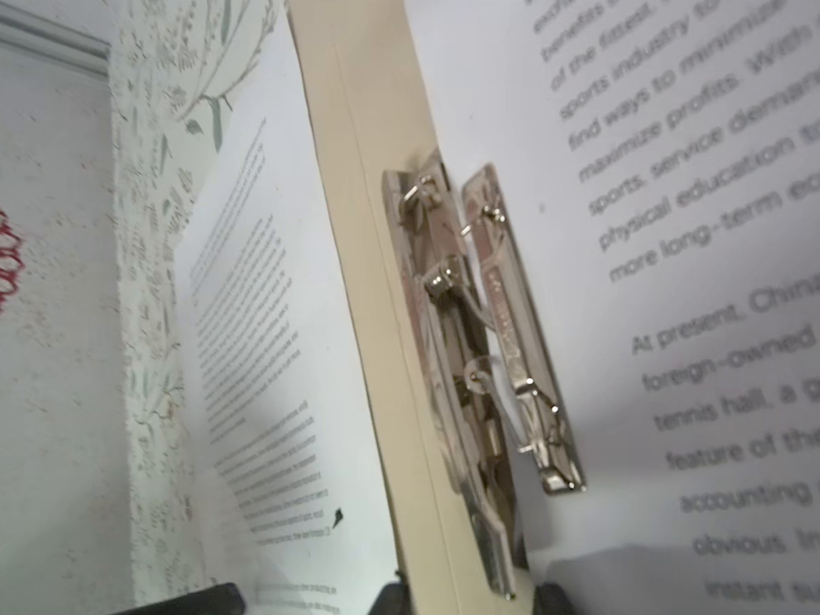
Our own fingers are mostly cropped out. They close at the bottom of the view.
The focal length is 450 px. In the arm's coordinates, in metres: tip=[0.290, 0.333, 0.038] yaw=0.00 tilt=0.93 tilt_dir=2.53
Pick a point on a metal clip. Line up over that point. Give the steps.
Metal clip: pixel (484, 359)
Spot straight below the gripper: (496, 596)
Offset right in the image ≈ -0.006 m
Offset up in the image ≈ 0.049 m
Image right, in the arm's axes = (cos(yaw), sin(yaw)) = (cos(0.00), sin(0.00)) = (1.000, 0.000)
Image up, in the arm's axes = (-sin(yaw), cos(yaw)) = (0.000, 1.000)
Move = offset right × image right + offset up × image up = -0.006 × (1.000, 0.000) + 0.049 × (0.000, 1.000) = (-0.006, 0.049) m
Goal = tip + move = (0.290, 0.333) + (-0.006, 0.049) = (0.284, 0.382) m
Length of the move = √((-0.006)² + 0.049²) = 0.049 m
Already lined up (within 0.02 m)? 0.049 ≥ 0.02, so no
